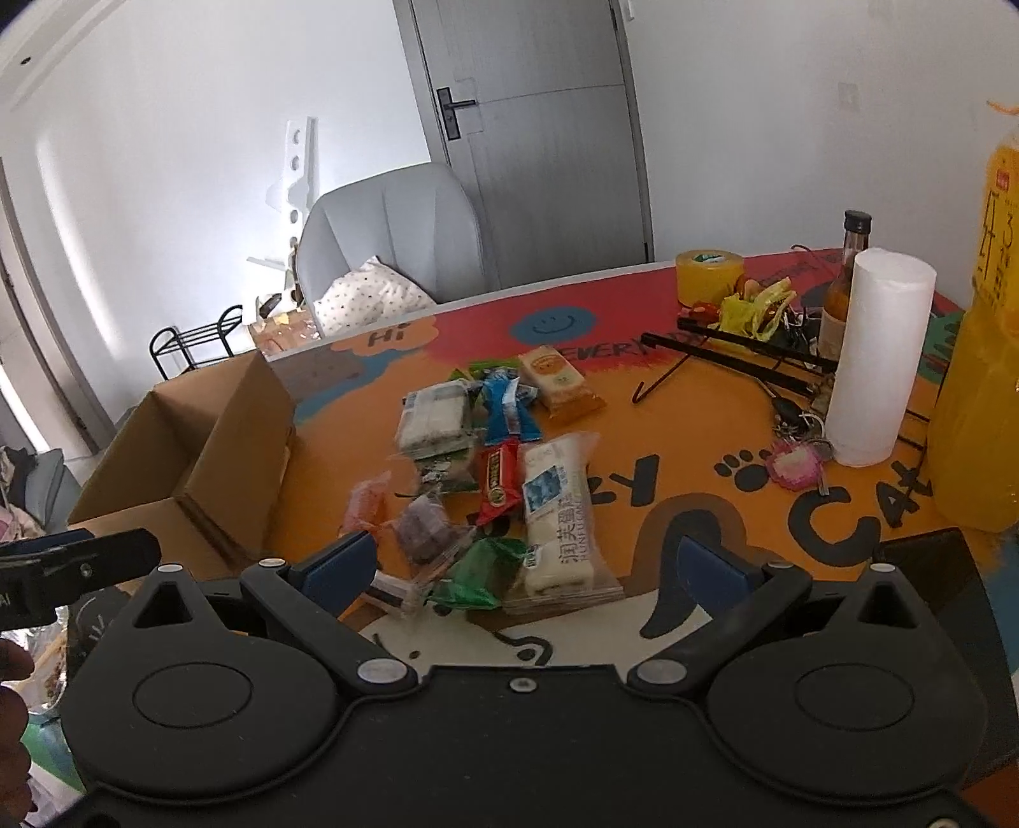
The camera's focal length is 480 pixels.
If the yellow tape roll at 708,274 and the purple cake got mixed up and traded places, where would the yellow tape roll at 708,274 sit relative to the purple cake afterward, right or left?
left
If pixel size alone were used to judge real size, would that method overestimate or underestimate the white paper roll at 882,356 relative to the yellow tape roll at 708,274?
overestimate
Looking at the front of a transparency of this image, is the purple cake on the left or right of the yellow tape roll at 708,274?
left
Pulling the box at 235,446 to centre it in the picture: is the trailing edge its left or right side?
left
